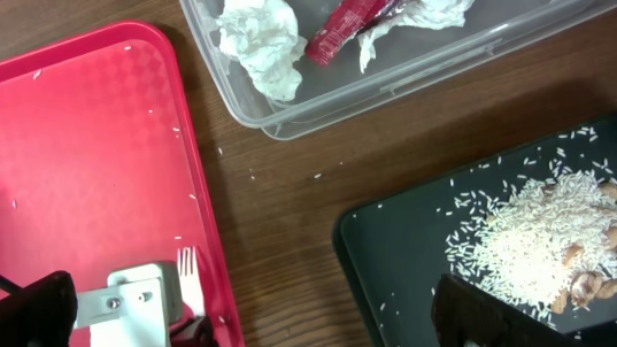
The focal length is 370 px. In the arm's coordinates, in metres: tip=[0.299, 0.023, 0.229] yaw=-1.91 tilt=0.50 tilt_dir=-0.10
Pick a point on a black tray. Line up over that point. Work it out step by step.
Black tray: pixel (391, 246)
Spot straight below the gripper: (290, 209)
Gap right in the picture ≈ 0.085 m
Gap up in the picture ≈ -0.030 m
Picture right, in the arm's axes = (cos(yaw), sin(yaw)) = (cos(-1.91), sin(-1.91)) = (-0.333, -0.943)
Picture up, in the arm's axes = (-sin(yaw), cos(yaw)) = (0.943, -0.333)
Move = gap right * picture right + gap up * picture up = 0.085 * (-0.333, -0.943) + (-0.030) * (0.943, -0.333) = (-0.057, -0.070) m
Target = tip + move = (0.299, 0.023) + (-0.057, -0.070) = (0.242, -0.047) m
Length of the move = sqrt((-0.057)^2 + (-0.070)^2) = 0.090 m
Lined up before moving (within 0.02 m)? 0.090 >= 0.02, so no
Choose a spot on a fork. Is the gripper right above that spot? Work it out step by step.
Fork: pixel (186, 262)
Spot straight below the gripper: (290, 209)
Gap right in the picture ≈ -0.093 m
Gap up in the picture ≈ -0.049 m
Picture right, in the arm's axes = (cos(yaw), sin(yaw)) = (cos(-1.91), sin(-1.91)) = (-0.333, -0.943)
Picture up, in the arm's axes = (-sin(yaw), cos(yaw)) = (0.943, -0.333)
Move = gap right * picture right + gap up * picture up = -0.093 * (-0.333, -0.943) + (-0.049) * (0.943, -0.333) = (-0.015, 0.104) m
Target = tip + move = (0.299, 0.023) + (-0.015, 0.104) = (0.284, 0.127) m
Length of the move = sqrt((-0.015)^2 + 0.104^2) = 0.105 m
Lined up (within 0.02 m)? 0.105 >= 0.02, so no
